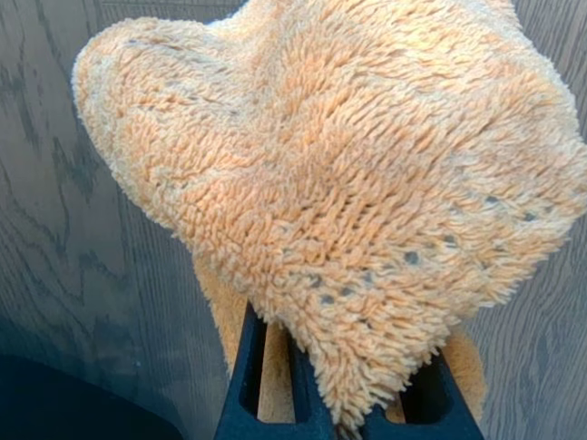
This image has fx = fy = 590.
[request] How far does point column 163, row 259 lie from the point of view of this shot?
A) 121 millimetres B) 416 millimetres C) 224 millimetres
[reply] B) 416 millimetres
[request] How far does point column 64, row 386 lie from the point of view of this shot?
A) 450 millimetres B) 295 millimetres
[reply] A) 450 millimetres
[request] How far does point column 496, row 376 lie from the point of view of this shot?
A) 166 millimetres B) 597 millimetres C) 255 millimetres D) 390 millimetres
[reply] D) 390 millimetres
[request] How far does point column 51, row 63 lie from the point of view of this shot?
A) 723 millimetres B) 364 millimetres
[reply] B) 364 millimetres
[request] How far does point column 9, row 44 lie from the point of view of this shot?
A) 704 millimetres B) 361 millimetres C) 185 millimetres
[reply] B) 361 millimetres
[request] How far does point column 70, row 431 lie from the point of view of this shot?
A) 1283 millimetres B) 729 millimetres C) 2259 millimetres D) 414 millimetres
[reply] D) 414 millimetres
